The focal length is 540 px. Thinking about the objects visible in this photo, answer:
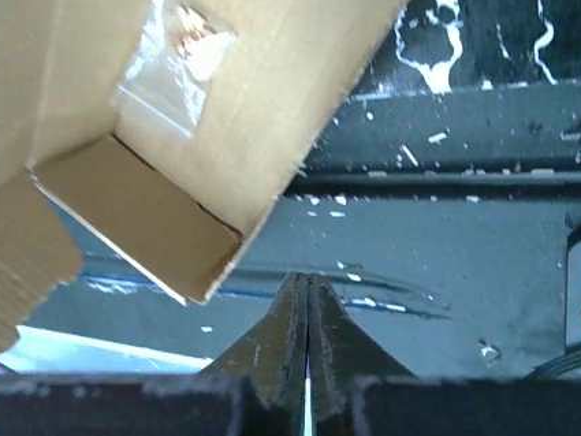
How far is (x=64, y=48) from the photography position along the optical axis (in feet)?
0.642

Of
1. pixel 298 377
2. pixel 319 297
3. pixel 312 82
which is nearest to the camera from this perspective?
pixel 298 377

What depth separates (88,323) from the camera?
383 millimetres

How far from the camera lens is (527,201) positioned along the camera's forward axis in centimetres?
19.9

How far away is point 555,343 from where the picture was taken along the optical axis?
222 millimetres

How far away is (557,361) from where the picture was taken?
220 millimetres

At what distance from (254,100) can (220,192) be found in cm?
5.5

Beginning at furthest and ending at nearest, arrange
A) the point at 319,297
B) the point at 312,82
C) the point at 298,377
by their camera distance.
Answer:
1. the point at 312,82
2. the point at 319,297
3. the point at 298,377

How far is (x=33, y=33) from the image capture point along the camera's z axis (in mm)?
176

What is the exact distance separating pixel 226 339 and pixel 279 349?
0.238 m

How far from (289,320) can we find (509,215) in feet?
0.432

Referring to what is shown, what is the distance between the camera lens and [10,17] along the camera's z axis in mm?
161

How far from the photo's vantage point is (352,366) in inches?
3.29

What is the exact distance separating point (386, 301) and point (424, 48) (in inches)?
4.73

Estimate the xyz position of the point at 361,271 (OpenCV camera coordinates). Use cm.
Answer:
(3.4, 2.5, 25.2)

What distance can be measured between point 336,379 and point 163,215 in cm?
19.8

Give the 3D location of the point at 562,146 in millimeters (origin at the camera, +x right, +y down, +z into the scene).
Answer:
(105, -27, 201)

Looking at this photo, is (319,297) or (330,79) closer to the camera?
(319,297)

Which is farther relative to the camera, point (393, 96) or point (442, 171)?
point (442, 171)

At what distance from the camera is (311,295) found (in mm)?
124

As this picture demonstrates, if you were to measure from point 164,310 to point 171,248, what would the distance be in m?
0.096

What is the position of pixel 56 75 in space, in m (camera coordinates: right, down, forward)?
(-0.087, -0.053, 0.203)
